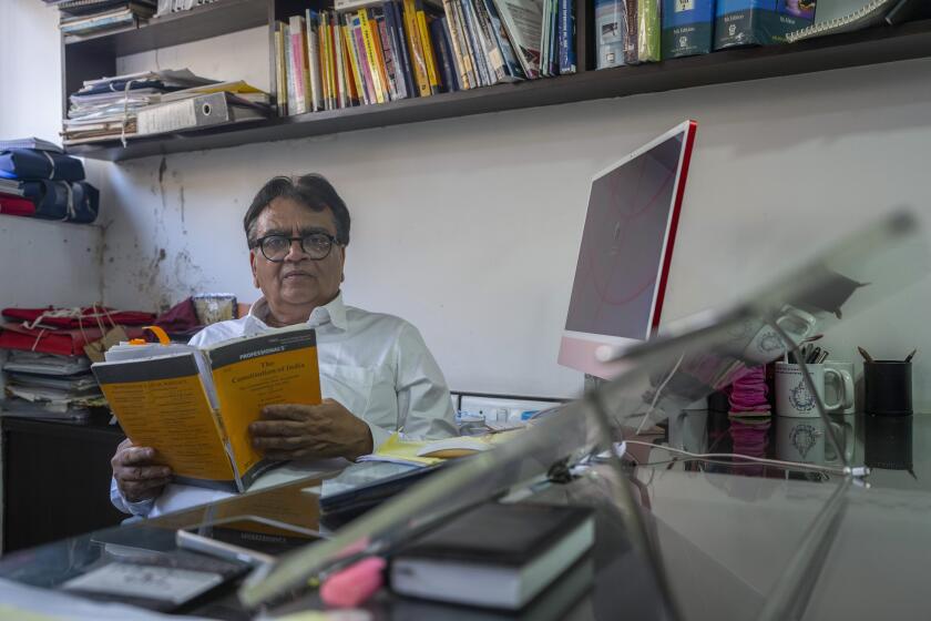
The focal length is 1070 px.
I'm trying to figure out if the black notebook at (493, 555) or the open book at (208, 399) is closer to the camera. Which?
the black notebook
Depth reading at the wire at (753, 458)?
4.8 ft
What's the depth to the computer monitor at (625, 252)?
5.1 ft
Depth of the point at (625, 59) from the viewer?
6.4 ft
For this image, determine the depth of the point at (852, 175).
6.4 ft
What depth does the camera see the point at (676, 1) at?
6.1 ft
